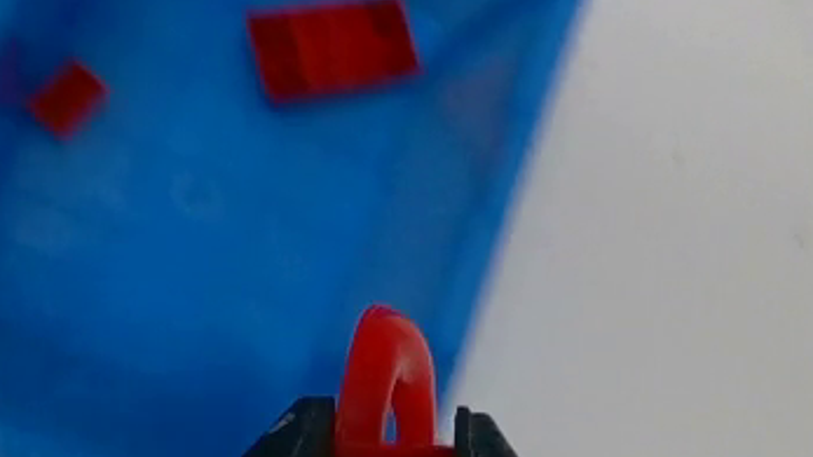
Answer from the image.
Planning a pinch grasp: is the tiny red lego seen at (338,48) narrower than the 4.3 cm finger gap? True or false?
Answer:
true
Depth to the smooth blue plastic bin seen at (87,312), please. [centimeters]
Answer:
32.2 cm
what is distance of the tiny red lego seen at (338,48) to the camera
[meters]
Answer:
0.348 m
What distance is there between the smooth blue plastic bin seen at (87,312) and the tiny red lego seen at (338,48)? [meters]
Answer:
0.134 m
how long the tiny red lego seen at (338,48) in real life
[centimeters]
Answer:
6.2 cm
